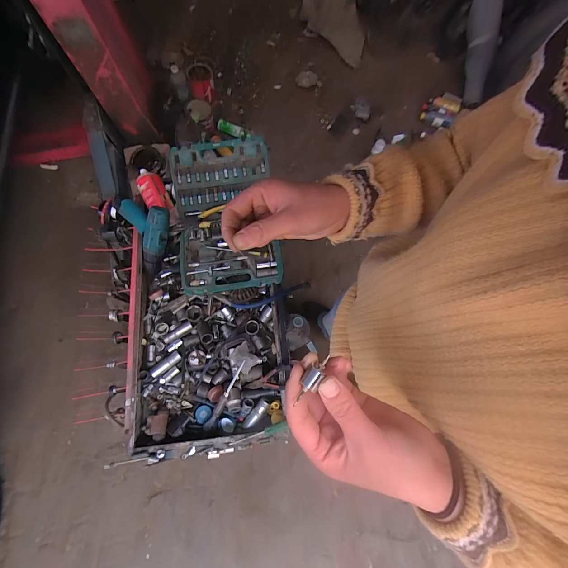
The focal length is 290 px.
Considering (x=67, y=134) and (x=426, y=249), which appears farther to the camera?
(x=67, y=134)

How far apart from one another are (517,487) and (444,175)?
0.293 meters

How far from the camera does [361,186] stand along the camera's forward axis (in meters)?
0.284

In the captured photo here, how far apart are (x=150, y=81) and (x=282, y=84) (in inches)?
28.25

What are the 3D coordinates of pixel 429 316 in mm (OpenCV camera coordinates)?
(127, 28, 251)

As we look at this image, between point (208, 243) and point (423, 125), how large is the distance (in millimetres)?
1700

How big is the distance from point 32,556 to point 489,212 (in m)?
1.809

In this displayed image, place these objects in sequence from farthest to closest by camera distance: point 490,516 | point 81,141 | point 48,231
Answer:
point 81,141, point 48,231, point 490,516

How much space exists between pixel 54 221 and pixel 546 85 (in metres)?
1.763

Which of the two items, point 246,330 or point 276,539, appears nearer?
point 246,330

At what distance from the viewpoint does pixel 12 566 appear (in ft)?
3.616

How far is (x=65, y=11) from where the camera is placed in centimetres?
92.5

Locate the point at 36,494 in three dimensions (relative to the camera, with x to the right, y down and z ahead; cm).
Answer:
(-101.2, 86.2, 117.4)

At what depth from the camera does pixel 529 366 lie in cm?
17.9

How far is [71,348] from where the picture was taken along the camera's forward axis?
1313 millimetres

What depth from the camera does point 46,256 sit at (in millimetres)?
1341

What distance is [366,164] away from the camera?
0.962 ft

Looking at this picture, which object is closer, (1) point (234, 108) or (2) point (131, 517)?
(2) point (131, 517)

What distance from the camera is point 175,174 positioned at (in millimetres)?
719

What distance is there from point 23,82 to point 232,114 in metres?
0.950

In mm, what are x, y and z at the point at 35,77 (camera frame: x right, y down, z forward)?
(-1153, -960, 1333)

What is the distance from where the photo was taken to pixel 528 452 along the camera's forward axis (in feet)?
0.567

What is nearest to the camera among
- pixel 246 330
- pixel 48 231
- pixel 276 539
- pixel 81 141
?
pixel 246 330
